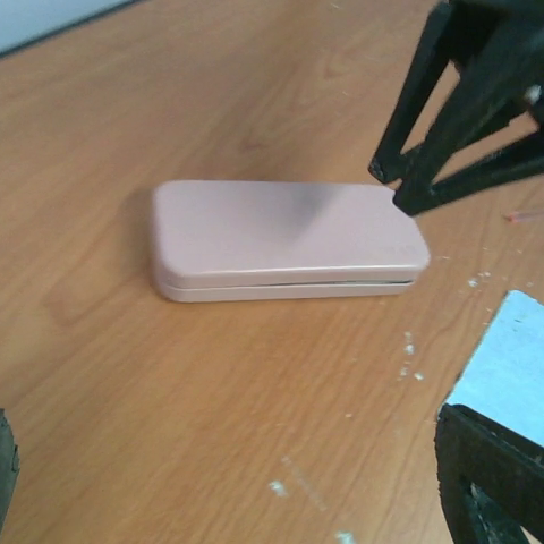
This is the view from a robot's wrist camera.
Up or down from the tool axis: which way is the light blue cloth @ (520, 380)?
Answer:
Down
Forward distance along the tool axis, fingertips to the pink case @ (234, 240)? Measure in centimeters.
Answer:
15.8 centimetres
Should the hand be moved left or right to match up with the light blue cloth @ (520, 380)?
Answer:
Right
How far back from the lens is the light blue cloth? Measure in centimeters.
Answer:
26.2 centimetres
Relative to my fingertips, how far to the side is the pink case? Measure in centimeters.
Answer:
0.7 centimetres right
